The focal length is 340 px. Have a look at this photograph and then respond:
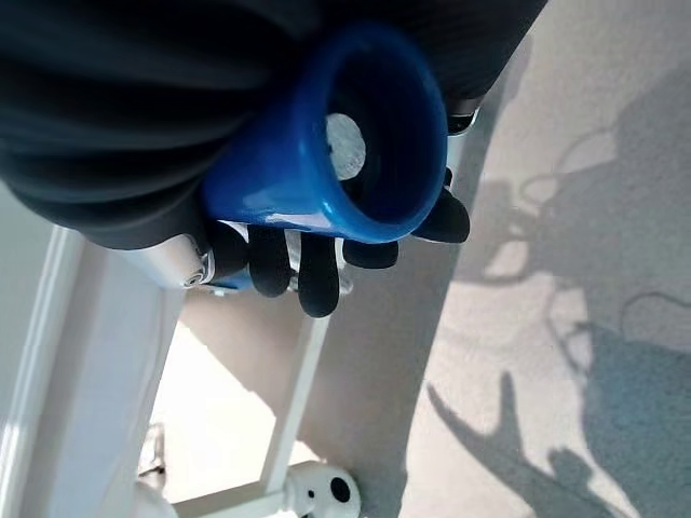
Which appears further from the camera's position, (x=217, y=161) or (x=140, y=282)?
(x=140, y=282)

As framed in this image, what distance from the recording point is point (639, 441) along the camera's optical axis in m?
0.356

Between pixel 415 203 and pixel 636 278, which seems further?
pixel 636 278

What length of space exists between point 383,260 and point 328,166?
74mm

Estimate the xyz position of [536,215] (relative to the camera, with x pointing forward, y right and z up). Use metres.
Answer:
(0.414, 0.251, 0.073)

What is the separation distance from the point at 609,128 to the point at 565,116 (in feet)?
0.164

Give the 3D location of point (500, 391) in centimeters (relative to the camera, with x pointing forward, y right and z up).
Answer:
(42.8, 21.5, -14.5)

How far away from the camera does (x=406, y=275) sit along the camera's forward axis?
501mm

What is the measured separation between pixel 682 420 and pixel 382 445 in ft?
1.122

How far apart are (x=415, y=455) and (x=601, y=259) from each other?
344mm

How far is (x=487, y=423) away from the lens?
434 mm

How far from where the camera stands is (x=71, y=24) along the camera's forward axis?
0.137 ft

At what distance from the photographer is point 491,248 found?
17.18 inches

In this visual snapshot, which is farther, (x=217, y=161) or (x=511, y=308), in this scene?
(x=511, y=308)

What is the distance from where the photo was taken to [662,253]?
0.351 m

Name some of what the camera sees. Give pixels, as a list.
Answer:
- blue handle (346, 141)
- caster wheel (323, 490)

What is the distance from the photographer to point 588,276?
1.267ft

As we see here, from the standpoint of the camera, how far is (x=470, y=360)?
0.447 metres
